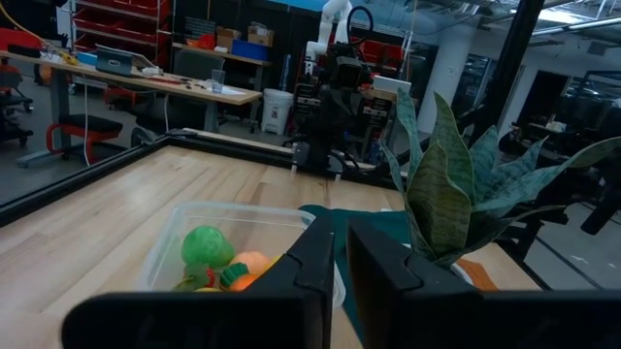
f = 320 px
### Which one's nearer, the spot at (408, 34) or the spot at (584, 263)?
The spot at (584, 263).

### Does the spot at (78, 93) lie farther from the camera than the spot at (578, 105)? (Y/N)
N.

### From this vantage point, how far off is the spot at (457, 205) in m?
Around 0.23 m.

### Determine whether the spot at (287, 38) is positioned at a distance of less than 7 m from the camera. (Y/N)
Y.

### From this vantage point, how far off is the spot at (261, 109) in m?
Around 4.92 m.

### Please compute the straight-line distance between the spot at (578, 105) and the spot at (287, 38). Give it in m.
Around 4.29 m.

